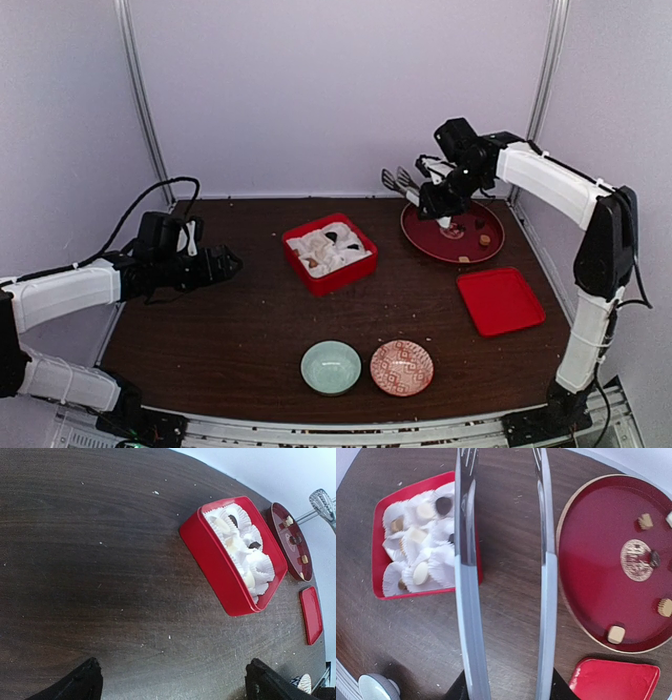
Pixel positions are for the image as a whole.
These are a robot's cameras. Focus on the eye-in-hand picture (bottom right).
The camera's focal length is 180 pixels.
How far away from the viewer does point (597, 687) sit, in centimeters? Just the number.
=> 23.5
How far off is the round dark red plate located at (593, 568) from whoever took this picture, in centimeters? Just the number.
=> 25.4
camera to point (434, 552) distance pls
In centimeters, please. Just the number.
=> 26.6
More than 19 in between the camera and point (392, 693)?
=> Nope.
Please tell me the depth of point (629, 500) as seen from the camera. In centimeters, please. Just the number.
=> 25.4
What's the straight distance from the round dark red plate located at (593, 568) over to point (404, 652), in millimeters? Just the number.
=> 370
